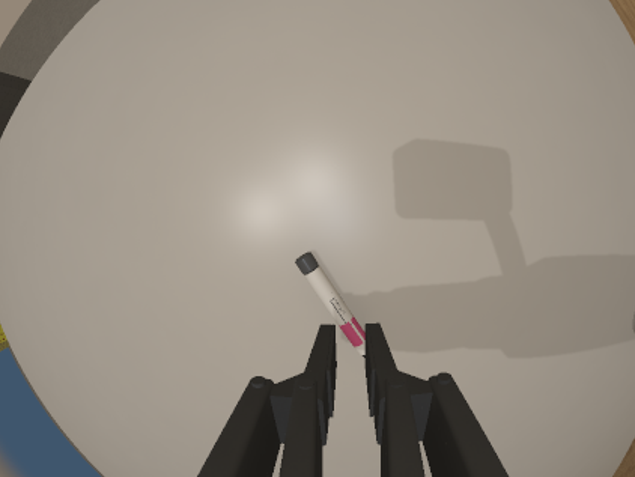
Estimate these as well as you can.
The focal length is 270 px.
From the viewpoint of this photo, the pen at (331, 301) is 14.8 cm away.
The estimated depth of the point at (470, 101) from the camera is 13.5 cm.
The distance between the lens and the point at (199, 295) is 16.6 cm.
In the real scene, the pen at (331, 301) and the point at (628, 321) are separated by 34.6 cm, point to point.
